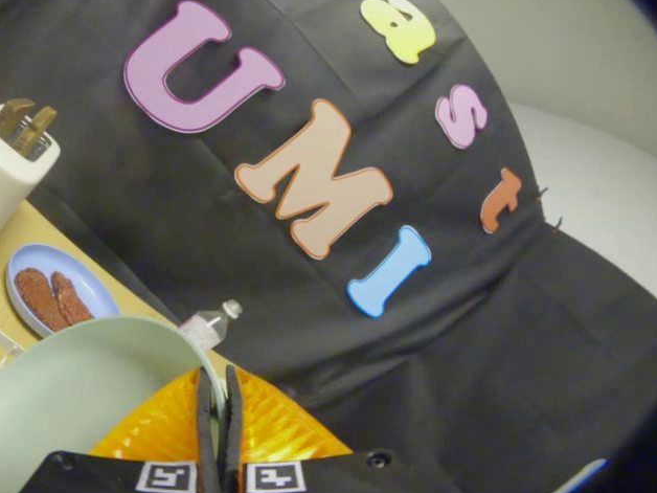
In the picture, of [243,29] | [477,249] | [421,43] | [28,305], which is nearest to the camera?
[28,305]

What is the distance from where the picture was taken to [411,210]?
3.147 feet

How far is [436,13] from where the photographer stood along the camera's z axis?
2.710 feet

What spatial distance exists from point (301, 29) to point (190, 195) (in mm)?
543

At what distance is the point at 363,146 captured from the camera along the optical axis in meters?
0.83

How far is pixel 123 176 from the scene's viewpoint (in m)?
0.61

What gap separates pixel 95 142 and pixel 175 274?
1.285ft

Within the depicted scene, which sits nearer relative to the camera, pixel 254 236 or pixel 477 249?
pixel 254 236

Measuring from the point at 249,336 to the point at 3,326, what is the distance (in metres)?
0.65

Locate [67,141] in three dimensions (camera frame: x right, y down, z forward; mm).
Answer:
(-530, -259, 532)

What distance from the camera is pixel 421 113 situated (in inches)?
34.89

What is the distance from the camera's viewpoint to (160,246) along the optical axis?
695 mm

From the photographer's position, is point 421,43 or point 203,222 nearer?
point 203,222

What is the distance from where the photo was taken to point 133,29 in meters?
0.51

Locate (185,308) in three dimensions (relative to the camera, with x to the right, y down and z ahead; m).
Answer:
(-0.338, 0.176, 0.766)

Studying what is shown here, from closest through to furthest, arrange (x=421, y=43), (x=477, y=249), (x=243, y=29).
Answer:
1. (x=243, y=29)
2. (x=421, y=43)
3. (x=477, y=249)

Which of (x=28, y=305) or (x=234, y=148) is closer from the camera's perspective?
(x=28, y=305)

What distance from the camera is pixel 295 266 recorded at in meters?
0.85

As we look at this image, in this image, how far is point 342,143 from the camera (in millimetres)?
809

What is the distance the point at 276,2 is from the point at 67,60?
1.713ft

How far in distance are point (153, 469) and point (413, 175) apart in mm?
958

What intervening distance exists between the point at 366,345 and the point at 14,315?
93.0cm

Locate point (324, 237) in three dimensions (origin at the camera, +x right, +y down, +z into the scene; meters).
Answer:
(-0.008, -0.027, 0.863)
